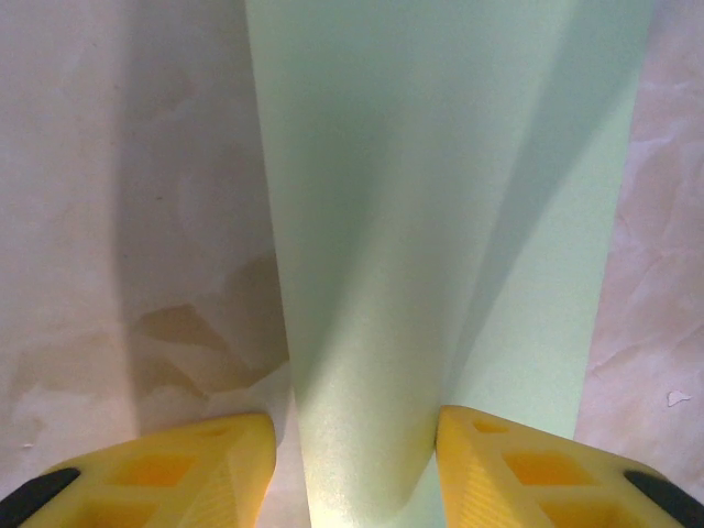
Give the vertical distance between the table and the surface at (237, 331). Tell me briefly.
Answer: Relative to the table, the height of the surface at (237, 331) is 0.000 metres.
